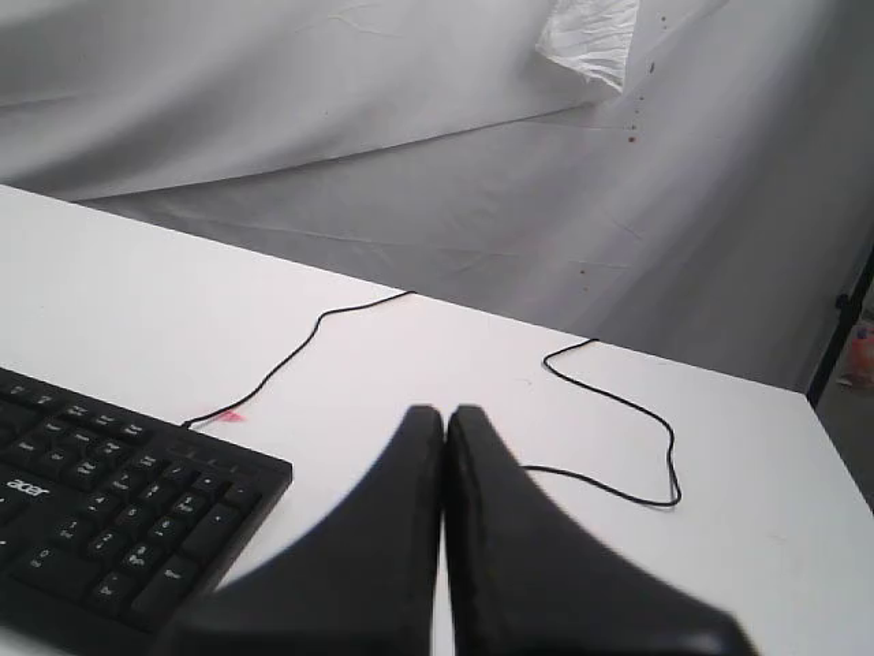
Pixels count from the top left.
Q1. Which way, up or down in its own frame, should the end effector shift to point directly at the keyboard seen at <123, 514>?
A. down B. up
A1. A.

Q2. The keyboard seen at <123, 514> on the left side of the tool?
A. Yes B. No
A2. A.

